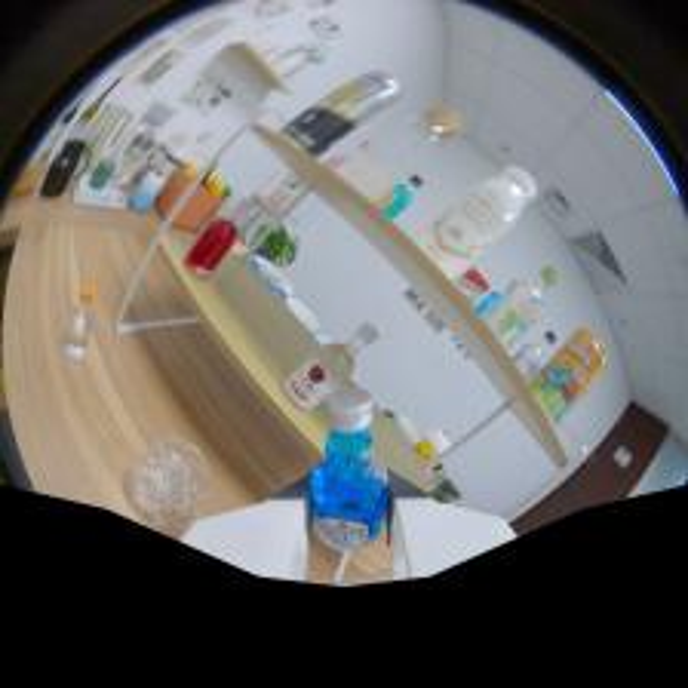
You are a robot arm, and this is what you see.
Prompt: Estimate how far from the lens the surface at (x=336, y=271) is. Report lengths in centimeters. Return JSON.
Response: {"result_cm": 206}

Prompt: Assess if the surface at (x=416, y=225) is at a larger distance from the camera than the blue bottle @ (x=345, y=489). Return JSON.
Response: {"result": true}

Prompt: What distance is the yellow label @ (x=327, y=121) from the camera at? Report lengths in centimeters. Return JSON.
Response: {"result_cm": 19}

